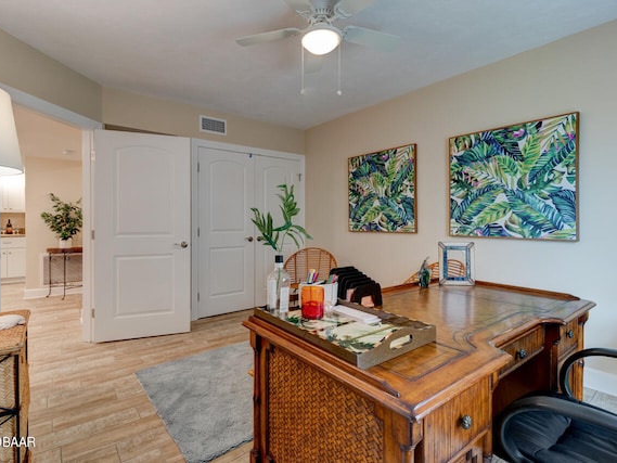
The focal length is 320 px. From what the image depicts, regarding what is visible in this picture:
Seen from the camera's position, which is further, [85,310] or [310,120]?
[310,120]

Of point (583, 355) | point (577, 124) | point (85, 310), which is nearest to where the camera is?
point (583, 355)

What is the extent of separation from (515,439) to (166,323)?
305cm

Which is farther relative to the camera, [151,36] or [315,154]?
[315,154]

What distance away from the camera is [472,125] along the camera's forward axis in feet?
9.32

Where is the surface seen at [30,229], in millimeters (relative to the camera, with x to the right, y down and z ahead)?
(-4576, -36, 5084)

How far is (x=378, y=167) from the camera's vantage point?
3.56 metres

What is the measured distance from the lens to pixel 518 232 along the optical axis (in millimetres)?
2568

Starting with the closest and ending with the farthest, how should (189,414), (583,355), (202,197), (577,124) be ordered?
(583,355), (189,414), (577,124), (202,197)

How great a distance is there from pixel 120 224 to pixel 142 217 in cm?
21

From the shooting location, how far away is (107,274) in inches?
117

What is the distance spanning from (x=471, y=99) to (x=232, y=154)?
8.58ft

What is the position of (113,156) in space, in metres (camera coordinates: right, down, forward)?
(-1.87, -0.72, 2.99)

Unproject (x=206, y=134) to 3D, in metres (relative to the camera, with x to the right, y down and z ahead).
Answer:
(-1.21, -1.14, 3.74)

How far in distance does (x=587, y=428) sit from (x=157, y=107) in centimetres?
397

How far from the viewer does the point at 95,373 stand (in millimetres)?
2408

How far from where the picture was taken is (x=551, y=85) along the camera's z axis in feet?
7.97

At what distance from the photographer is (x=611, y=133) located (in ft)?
7.22

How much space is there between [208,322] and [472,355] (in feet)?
10.7

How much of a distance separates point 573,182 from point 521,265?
69 cm

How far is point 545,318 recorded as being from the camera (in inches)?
55.5

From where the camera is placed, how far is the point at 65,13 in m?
1.95
